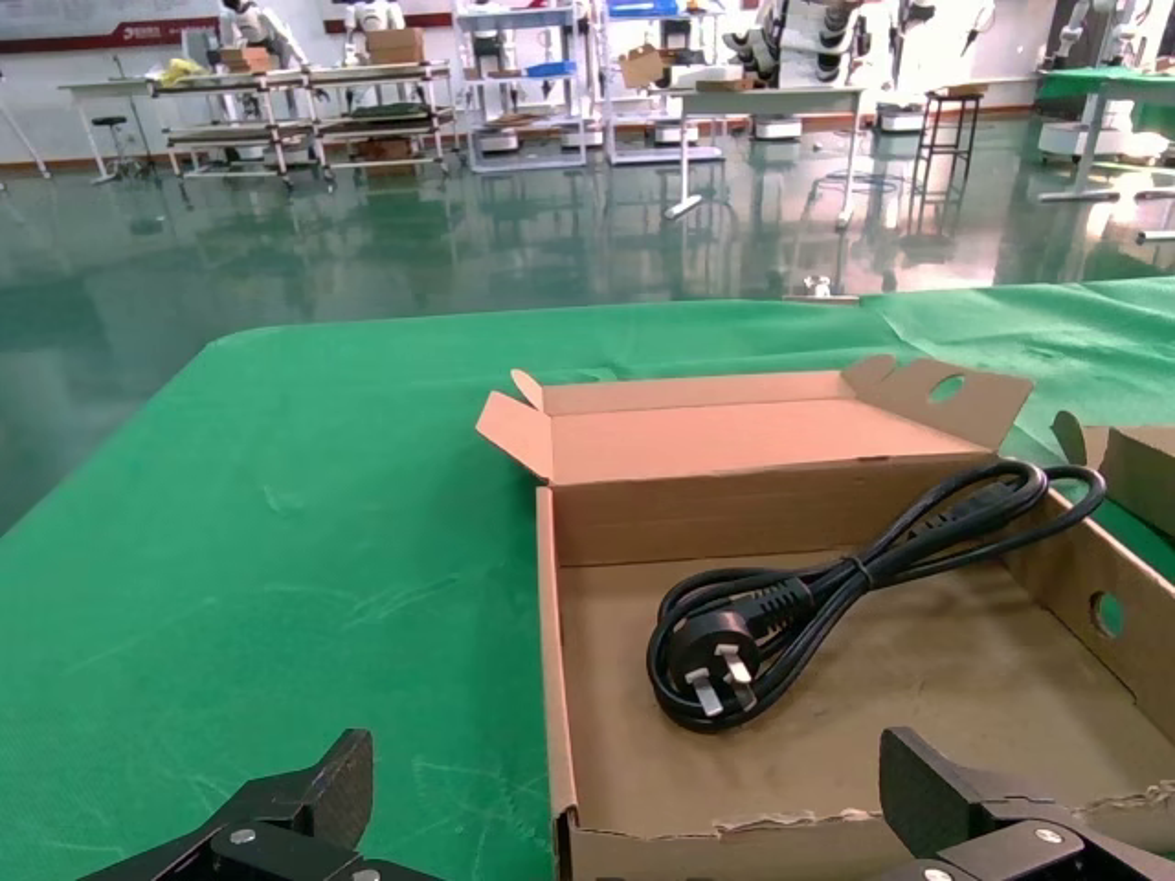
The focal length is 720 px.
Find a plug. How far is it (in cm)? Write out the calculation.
Pixel: (711, 646)
Opposite edges: (671, 673), (759, 654)
Apparent size = sqrt((759 - 671)**2 + (673 - 654)**2) = 90 px
Real size ~ 3.6 cm
Distance from the camera = focal length * real size / apparent size = 720 * 3.6 / 90 = 28.8 cm
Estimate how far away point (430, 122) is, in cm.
468.8
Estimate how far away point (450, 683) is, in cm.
31.8
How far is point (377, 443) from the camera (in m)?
0.51
